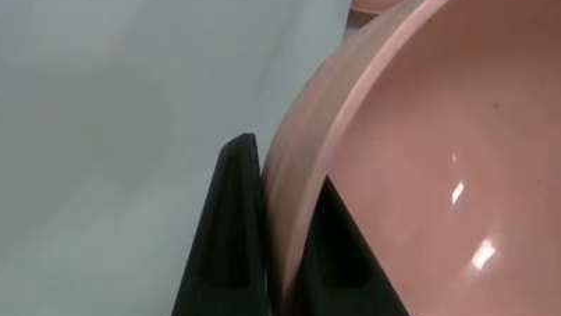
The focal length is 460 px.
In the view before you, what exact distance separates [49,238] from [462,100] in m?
0.195

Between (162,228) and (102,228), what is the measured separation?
0.061 meters

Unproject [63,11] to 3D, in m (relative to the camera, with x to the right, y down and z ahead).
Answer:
(-0.076, -0.051, 0.155)

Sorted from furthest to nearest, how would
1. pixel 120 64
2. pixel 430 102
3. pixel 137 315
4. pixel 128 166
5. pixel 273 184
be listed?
pixel 137 315 → pixel 128 166 → pixel 120 64 → pixel 430 102 → pixel 273 184

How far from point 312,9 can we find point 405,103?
168 mm

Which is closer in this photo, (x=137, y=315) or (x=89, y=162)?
(x=89, y=162)

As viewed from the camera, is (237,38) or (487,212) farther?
(237,38)

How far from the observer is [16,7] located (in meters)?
0.140

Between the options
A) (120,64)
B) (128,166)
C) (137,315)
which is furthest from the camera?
(137,315)

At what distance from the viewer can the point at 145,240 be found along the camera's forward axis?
297 mm

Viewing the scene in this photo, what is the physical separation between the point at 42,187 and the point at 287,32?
0.170m

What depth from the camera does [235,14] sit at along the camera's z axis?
0.772 feet

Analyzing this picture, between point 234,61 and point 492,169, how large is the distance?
0.487 feet

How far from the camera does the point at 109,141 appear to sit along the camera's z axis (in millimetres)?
212

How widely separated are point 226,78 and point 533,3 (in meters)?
0.168

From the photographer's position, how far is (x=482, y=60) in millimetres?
145

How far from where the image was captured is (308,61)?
1.110 feet

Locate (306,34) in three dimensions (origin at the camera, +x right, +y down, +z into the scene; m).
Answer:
(0.017, -0.082, 0.311)

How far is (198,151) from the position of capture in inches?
11.20

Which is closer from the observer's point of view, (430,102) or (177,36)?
(430,102)

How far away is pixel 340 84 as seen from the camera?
0.304 ft

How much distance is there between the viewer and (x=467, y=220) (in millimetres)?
169

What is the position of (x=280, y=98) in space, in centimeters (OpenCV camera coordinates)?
(-0.1, -4.3, 33.7)
